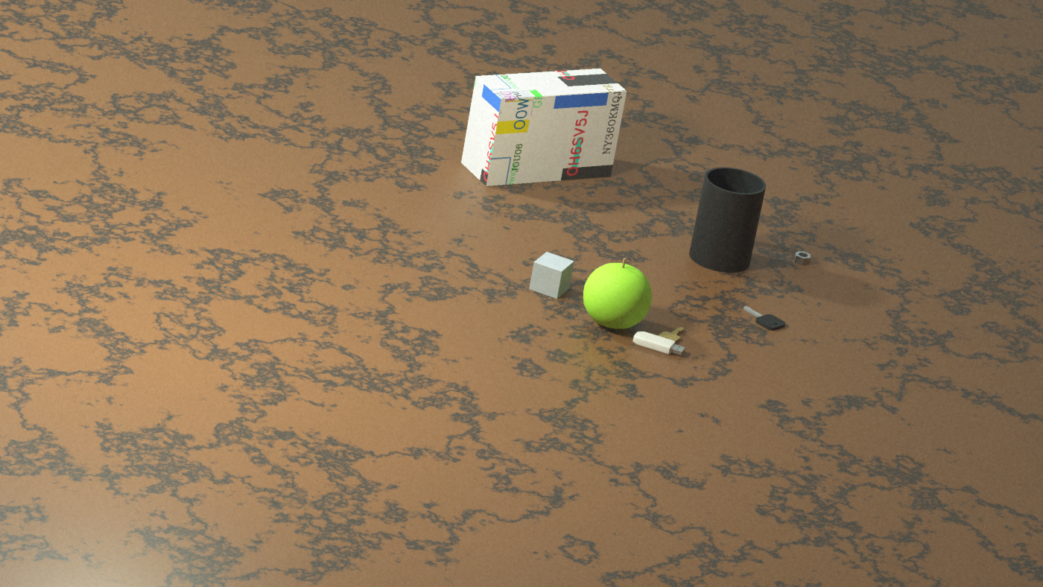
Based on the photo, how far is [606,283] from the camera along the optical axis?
3.928 m

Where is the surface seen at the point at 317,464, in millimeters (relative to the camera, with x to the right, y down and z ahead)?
(-190, 159, 3605)

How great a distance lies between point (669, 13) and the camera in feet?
15.673

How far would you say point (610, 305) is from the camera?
3925 millimetres

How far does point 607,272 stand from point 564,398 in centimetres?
18.6

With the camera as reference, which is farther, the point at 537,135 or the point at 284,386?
the point at 537,135

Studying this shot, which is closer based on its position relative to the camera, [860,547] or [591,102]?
[860,547]

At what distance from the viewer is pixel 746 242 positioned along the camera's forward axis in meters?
4.120

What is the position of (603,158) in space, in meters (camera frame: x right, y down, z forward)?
(0.090, -0.150, 4.286)

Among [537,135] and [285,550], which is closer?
[285,550]

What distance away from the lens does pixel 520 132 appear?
4.214 meters

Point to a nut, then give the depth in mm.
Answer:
(802, 258), 4172 mm

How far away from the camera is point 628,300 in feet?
12.877

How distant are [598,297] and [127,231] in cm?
49.1

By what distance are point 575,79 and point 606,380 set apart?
51.9 cm

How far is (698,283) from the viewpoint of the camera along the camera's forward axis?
409.3 centimetres

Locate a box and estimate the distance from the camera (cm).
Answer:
(543, 127), 422.6 cm

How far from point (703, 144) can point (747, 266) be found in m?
0.318

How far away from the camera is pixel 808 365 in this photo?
12.990 feet
